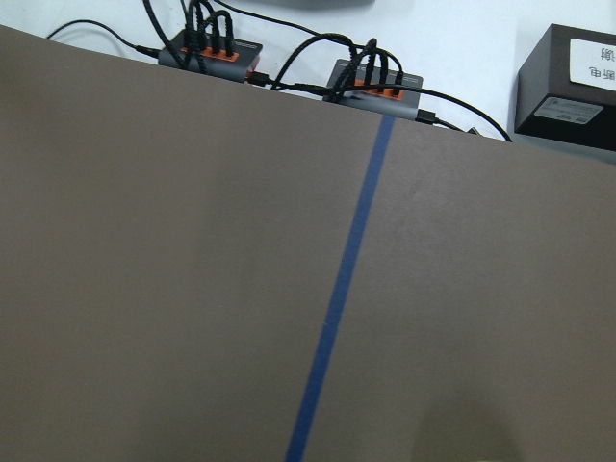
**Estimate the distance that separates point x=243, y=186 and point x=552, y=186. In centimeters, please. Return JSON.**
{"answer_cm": 22.9}

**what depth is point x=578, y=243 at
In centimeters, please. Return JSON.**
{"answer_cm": 31.4}

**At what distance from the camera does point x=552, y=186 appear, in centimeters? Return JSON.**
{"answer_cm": 32.7}

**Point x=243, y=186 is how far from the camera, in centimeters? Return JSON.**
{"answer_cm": 32.8}

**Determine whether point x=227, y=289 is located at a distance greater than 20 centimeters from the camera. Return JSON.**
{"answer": true}

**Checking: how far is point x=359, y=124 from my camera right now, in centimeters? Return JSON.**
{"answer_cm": 34.3}

